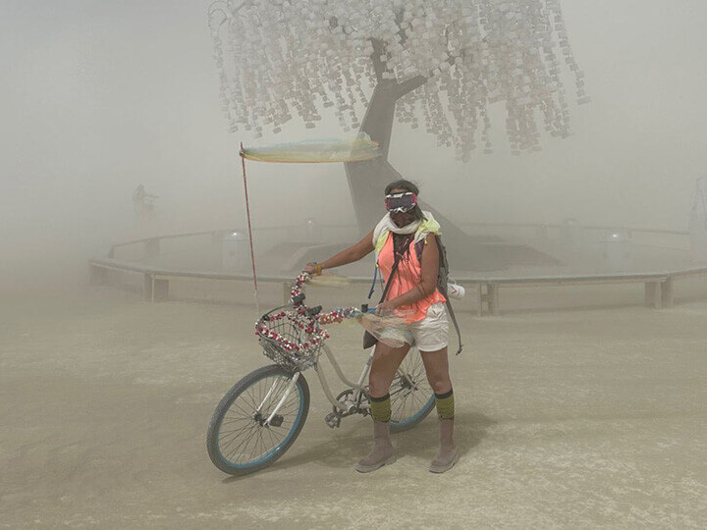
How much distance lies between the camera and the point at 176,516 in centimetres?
254

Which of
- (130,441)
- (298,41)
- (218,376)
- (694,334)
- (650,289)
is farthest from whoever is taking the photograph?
(298,41)

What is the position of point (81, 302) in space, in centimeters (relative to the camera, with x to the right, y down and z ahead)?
(-338, 47, 797)

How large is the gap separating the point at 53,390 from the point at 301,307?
241 centimetres

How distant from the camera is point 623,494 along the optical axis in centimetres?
259

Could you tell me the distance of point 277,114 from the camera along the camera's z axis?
9.61 m

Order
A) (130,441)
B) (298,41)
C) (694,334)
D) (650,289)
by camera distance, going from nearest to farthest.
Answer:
(130,441)
(694,334)
(650,289)
(298,41)

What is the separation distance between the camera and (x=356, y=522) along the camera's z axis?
2436 mm

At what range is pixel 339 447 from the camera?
323 centimetres

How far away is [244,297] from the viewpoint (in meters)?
8.13

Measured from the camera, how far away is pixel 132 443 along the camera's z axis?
131 inches

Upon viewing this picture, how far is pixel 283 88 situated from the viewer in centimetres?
931

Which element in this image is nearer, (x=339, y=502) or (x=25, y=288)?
(x=339, y=502)

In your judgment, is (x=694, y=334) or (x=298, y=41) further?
(x=298, y=41)

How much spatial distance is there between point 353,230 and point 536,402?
1162 cm

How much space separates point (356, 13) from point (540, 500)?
281 inches

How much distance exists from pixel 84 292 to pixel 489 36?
21.4 ft

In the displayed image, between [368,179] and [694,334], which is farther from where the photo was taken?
[368,179]

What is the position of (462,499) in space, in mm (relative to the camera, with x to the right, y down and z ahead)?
(449, 960, 2596)

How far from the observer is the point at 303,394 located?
9.87 feet

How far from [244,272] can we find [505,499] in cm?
651

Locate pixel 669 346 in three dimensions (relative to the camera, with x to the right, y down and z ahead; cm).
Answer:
(261, 68, 519)

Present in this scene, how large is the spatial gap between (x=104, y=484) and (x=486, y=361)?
293cm
